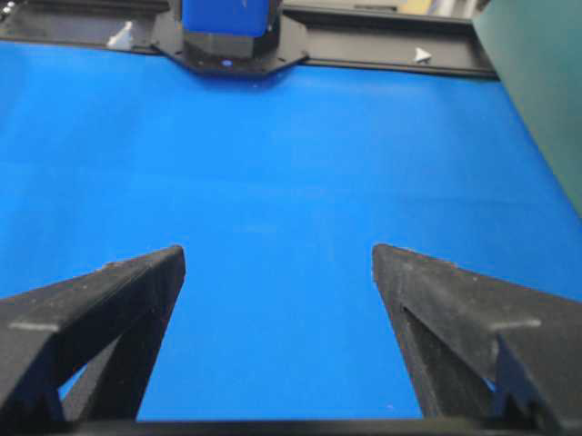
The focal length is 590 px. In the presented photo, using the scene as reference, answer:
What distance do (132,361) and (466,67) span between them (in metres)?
0.713

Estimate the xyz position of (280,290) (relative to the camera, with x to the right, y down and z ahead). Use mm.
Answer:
(-5, 51, 466)

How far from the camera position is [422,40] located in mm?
806

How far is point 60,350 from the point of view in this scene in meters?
0.093

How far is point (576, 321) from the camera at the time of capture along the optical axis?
93 millimetres

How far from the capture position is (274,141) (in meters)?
0.609

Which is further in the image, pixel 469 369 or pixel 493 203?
pixel 493 203

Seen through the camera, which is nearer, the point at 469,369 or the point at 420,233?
the point at 469,369

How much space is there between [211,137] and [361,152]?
6.09 inches

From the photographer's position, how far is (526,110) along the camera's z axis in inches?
27.33

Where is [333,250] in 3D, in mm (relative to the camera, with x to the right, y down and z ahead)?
(40, 21, 505)

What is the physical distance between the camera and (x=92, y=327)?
4.10 inches

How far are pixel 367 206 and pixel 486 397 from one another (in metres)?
0.439

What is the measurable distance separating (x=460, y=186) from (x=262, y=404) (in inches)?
12.44

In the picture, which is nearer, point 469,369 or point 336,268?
point 469,369

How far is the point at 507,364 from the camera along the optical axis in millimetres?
92

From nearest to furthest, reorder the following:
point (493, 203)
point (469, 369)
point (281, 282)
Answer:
point (469, 369) < point (281, 282) < point (493, 203)

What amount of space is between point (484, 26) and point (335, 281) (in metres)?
0.514

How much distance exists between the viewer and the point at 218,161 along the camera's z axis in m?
0.575

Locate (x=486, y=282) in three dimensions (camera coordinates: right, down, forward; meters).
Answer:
(0.039, 0.011, 0.115)

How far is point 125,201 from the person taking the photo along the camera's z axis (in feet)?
1.714

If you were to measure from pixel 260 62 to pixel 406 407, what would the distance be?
44.1cm

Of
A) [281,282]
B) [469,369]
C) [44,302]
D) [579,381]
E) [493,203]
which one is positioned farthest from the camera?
[493,203]
